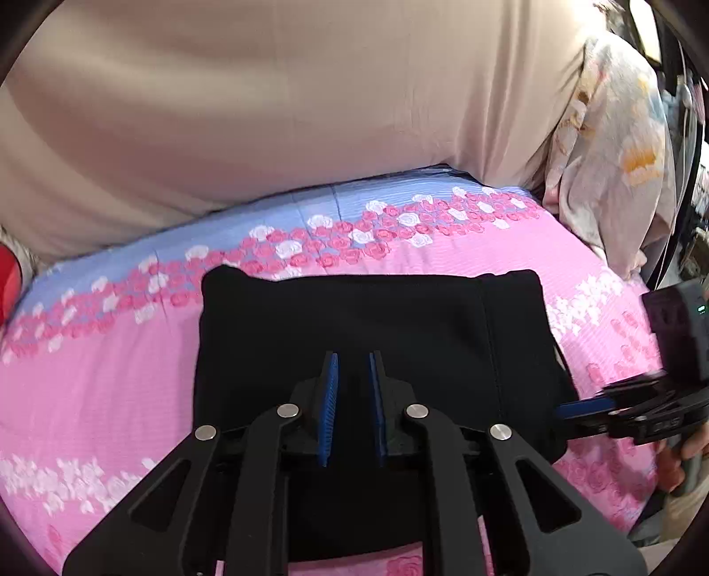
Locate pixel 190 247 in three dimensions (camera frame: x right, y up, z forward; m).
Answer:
(-0.235, 0.061, 0.343)

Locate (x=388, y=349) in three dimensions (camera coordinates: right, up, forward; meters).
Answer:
(0.026, -0.043, 0.193)

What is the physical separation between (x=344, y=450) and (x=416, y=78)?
0.429m

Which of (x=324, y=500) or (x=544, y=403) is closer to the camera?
(x=324, y=500)

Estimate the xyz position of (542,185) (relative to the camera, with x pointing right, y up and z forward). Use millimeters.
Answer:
(483, 267, 536)

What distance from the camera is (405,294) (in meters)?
0.223

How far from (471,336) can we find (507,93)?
465mm

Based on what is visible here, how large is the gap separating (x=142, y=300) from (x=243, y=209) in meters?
0.214

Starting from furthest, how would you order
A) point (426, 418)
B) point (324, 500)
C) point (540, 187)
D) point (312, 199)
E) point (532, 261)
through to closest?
point (540, 187) → point (312, 199) → point (532, 261) → point (324, 500) → point (426, 418)

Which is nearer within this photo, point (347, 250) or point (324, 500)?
point (324, 500)

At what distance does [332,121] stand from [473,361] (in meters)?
0.317

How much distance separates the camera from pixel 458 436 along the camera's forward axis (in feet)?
0.213

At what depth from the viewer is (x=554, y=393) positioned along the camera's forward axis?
0.547 feet

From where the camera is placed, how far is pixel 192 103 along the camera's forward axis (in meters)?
0.208

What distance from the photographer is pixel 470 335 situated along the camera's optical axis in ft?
0.652

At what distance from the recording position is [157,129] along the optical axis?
21.2cm

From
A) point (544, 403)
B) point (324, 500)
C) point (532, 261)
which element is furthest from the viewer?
point (532, 261)

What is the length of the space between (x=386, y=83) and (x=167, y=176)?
315 millimetres

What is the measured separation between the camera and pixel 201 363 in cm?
18.4

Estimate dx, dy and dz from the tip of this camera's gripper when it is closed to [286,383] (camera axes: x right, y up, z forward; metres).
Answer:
(-0.045, -0.029, 0.045)

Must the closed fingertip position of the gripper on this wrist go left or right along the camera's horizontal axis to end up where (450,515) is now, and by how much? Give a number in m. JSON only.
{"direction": "right", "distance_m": 0.021}

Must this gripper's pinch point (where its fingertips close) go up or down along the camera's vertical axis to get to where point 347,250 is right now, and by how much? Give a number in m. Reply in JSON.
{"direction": "up", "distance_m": 0.085}

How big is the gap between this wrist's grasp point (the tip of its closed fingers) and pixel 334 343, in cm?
6.5

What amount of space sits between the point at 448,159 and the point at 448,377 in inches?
17.96

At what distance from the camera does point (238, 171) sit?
0.321 metres

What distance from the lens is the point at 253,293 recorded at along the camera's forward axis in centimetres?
22.5

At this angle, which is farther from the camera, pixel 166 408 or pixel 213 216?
pixel 213 216
